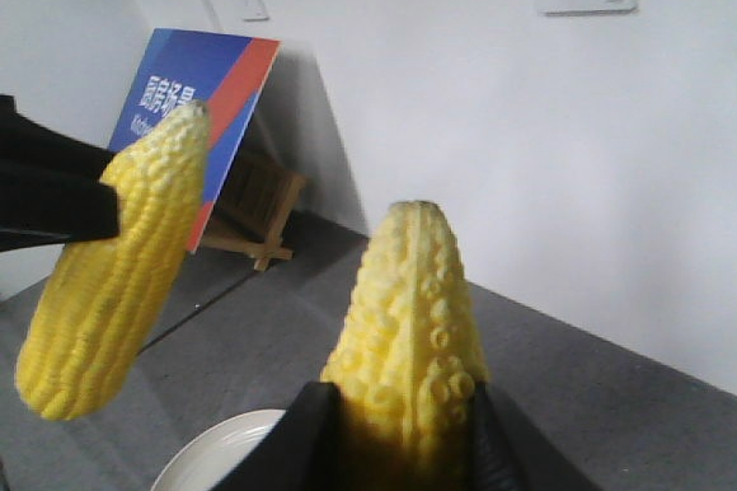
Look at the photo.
Prompt: Would a student be correct in claiming the camera is closer to the corn cob than to the blue-and-red sign?
Response: Yes

Prompt: Compared with the left side of the image, does the right side show more or less of the corn cob?
Response: Less

Prompt: Suppose a leash fixed at the camera lets a toy go as far as the corn cob at most. Could the toy get to the blue-and-red sign?
Response: No

Prompt: A caption banner slides in from one edge of the photo. From which edge, top or bottom, must it come to cover the blue-and-red sign before the corn cob?
Response: Top

Prompt: Where would you grab the blue-and-red sign, its left or right side, to pull it in toward the middle of the image?
Response: Right

Prompt: Using screen coordinates where y increases downward, is the dy needed to move a cursor from the corn cob to the blue-and-red sign negative or positive?
Response: Negative

